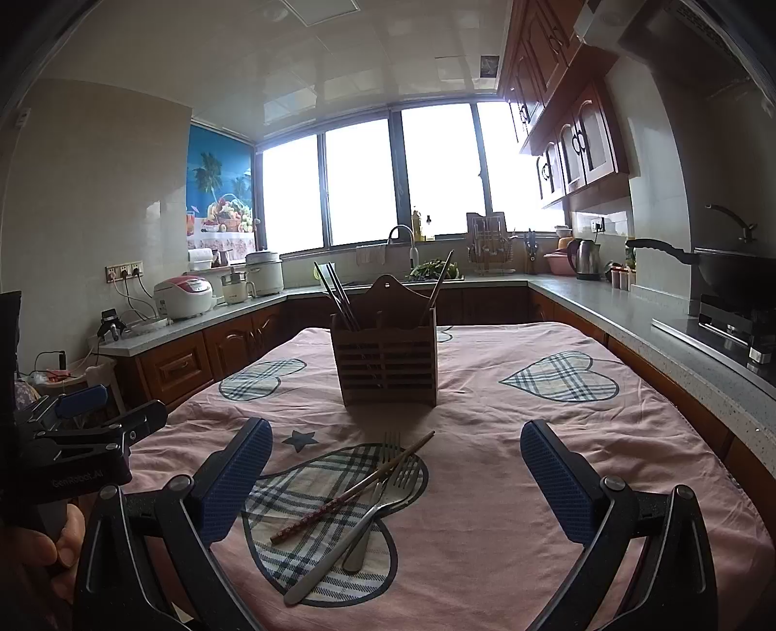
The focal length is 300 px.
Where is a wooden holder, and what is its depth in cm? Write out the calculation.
Location: (388, 362)
Endpoints: (386, 402), (388, 275)
Span in the image = sqrt((388 - 386)**2 + (402 - 275)**2) = 127 px
Actual span ~ 19.4 cm
Depth = focal length * actual span / span in the image = 300 * 19.4 / 127 = 45.8 cm
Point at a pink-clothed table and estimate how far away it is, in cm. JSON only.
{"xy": [594, 437], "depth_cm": 25.9}
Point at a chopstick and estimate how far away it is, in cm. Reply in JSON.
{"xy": [354, 490], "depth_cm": 25.7}
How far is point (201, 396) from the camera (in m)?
0.463
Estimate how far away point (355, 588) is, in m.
0.153
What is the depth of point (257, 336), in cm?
152.7
